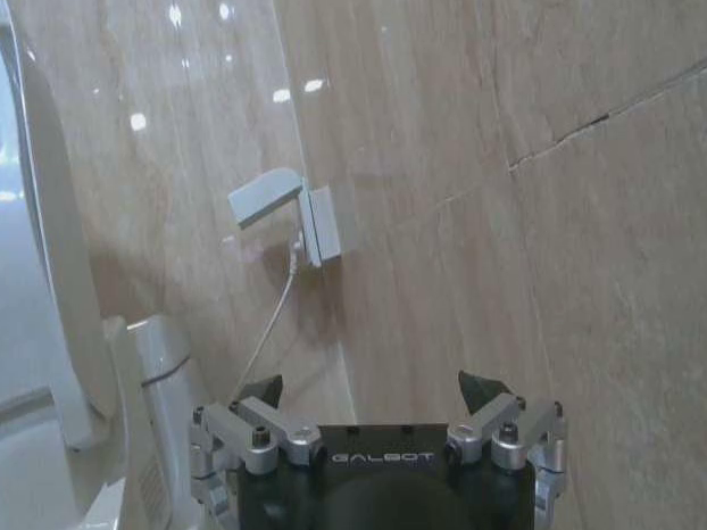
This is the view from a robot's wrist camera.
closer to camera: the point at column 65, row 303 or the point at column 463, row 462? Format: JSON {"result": "point at column 463, row 462"}
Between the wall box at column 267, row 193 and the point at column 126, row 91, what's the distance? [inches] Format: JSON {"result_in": 12.6}
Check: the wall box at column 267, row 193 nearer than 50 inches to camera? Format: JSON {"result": true}
